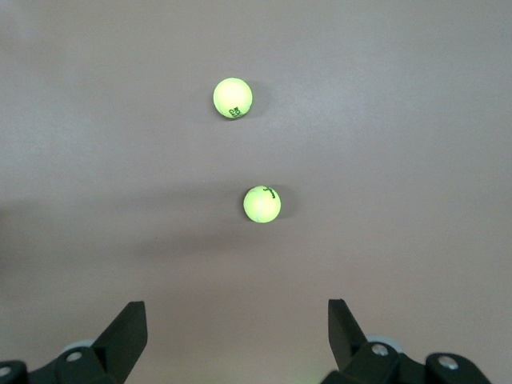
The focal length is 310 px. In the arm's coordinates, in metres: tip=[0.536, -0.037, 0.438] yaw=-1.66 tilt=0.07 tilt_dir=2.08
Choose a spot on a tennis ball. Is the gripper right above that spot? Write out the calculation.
Tennis ball: pixel (262, 202)
Spot straight below the gripper: (261, 193)
Error right in the picture ≈ 0.000 m
Error up in the picture ≈ -0.014 m
Picture right, in the arm's axes = (cos(yaw), sin(yaw)) = (cos(-1.66), sin(-1.66)) = (-0.089, -0.996)
Picture up, in the arm's axes = (-sin(yaw), cos(yaw)) = (0.996, -0.089)
Move = error right × picture right + error up × picture up = 0.000 × (-0.089, -0.996) + (-0.014) × (0.996, -0.089) = (-0.014, 0.001) m
New position = tip + move = (0.536, -0.037) + (-0.014, 0.001) = (0.522, -0.036) m
Length of the move = √((-0.014)² + 0.001²) = 0.014 m
Lined up (within 0.02 m)? 0.014 < 0.02, so yes
